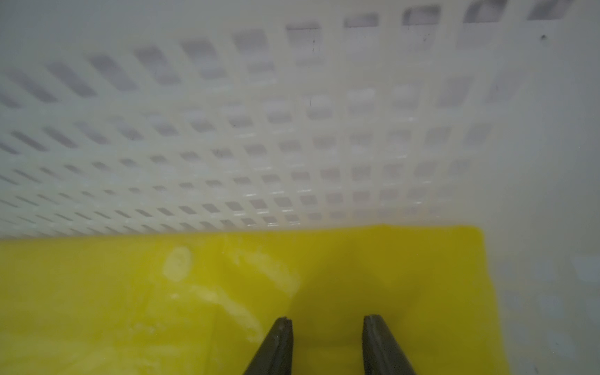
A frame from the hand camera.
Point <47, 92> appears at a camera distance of 65 millimeters.
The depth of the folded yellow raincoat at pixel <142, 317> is 109 millimeters.
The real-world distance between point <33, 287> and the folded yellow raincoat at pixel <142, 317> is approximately 65 millimeters.
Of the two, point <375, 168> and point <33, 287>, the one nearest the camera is point <375, 168>.
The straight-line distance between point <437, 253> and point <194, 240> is 117 millimeters.
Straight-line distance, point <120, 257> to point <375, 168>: 131 millimeters.
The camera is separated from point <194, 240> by 119 millimeters.
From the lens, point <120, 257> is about 121 millimeters away.
